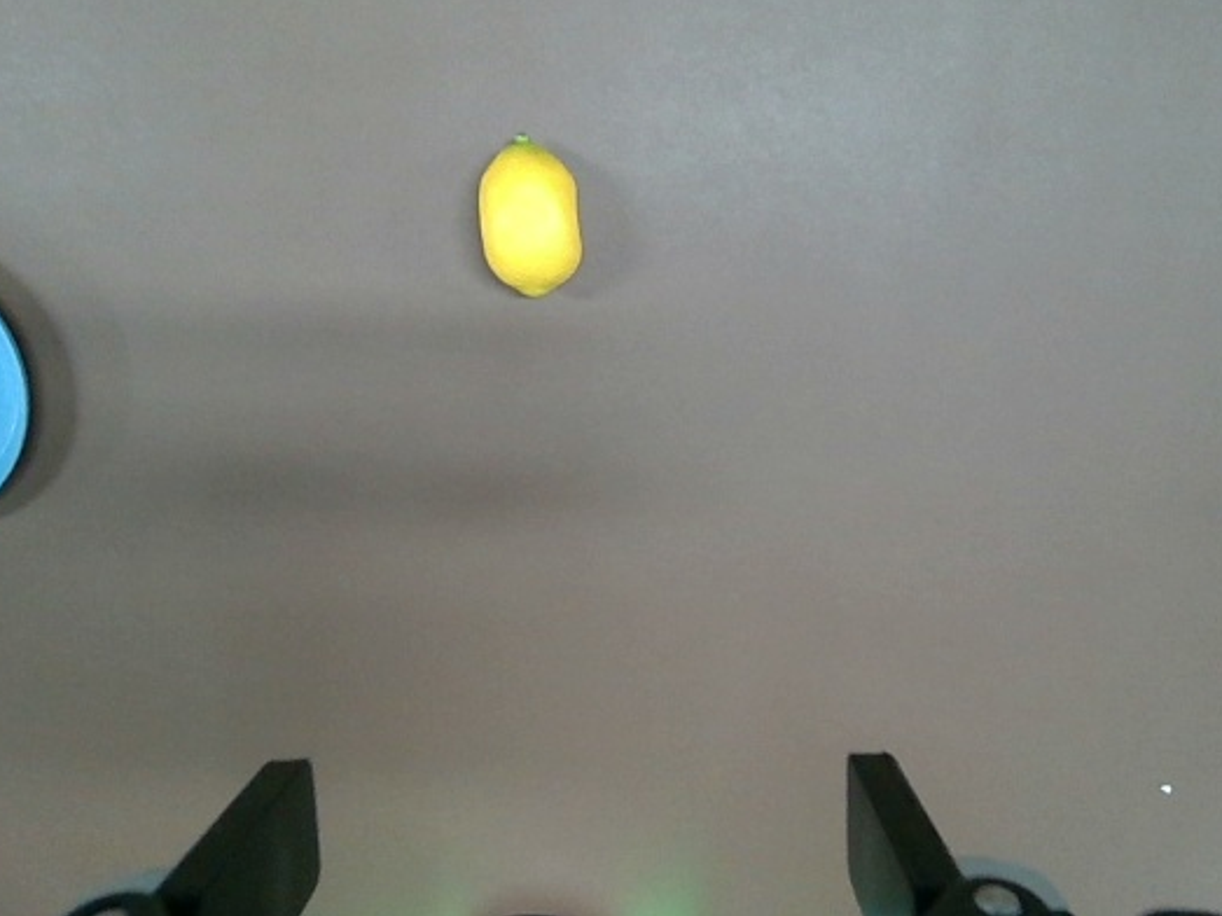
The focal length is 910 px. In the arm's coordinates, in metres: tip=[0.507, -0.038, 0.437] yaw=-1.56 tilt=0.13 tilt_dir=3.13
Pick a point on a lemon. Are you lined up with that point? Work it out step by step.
Lemon: at (526, 199)
Going straight down, the gripper lands at: (621, 363)
Gap right in the picture ~ -0.052 m
Gap up in the picture ~ 0.104 m
Picture right, in the arm's axes = (cos(yaw), sin(yaw)) = (cos(-1.56), sin(-1.56)) = (0.011, -1.000)
Picture up, in the arm's axes = (-sin(yaw), cos(yaw)) = (1.000, 0.011)
Move = gap right * picture right + gap up * picture up = -0.052 * (0.011, -1.000) + 0.104 * (1.000, 0.011) = (0.103, 0.053) m
Goal = tip + move = (0.507, -0.038) + (0.103, 0.053) = (0.610, 0.015) m
Distance to move = sqrt(0.103**2 + 0.053**2) = 0.116 m
Lined up (within 0.02 m)? 0.116 >= 0.02, so no
